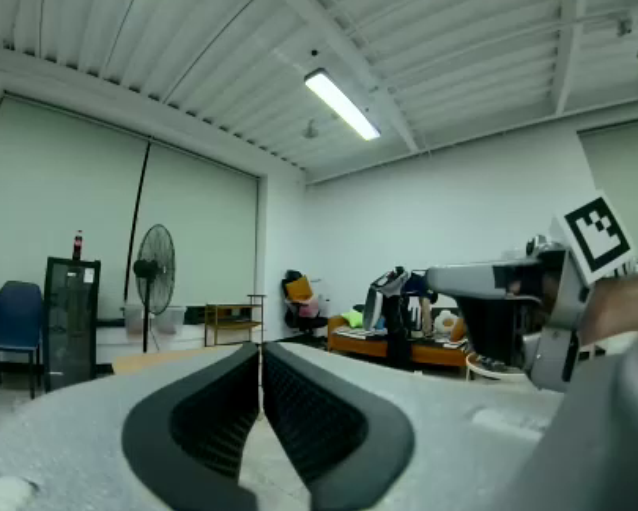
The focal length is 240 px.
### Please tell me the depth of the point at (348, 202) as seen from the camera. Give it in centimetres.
~381 cm

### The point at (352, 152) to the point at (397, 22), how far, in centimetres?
~216 cm

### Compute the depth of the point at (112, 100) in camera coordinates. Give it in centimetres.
~150 cm

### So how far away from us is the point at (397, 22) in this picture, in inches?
~54 in

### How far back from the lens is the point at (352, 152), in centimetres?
~352 cm

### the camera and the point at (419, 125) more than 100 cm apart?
Yes

